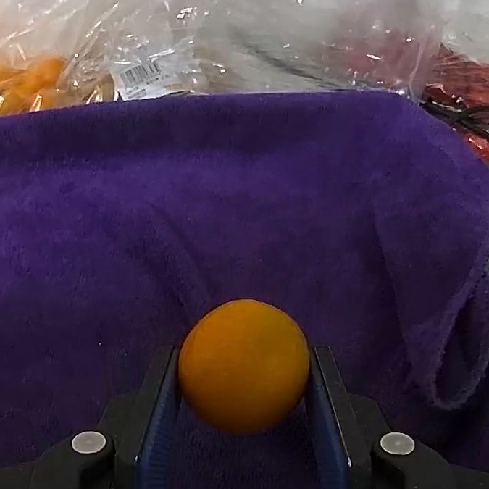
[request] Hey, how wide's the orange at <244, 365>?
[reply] Approx. 0.033 metres.
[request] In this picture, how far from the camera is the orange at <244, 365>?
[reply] Approx. 0.100 metres.
